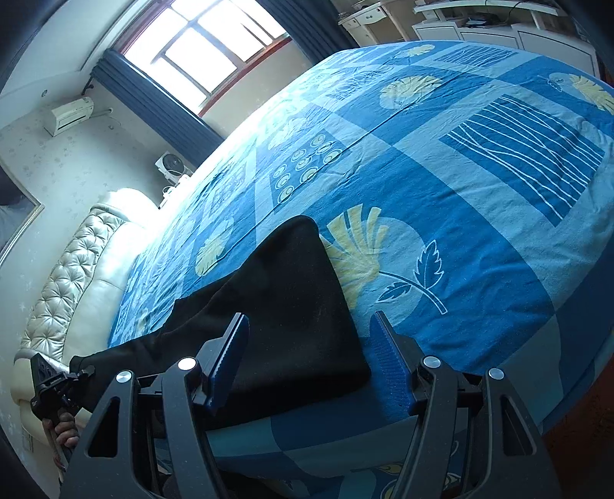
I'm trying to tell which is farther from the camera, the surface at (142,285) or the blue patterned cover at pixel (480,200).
the surface at (142,285)
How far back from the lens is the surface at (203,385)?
6.8 centimetres
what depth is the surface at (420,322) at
14.1 centimetres
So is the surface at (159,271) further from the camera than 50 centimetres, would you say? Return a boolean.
true
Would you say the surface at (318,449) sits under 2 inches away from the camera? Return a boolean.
false
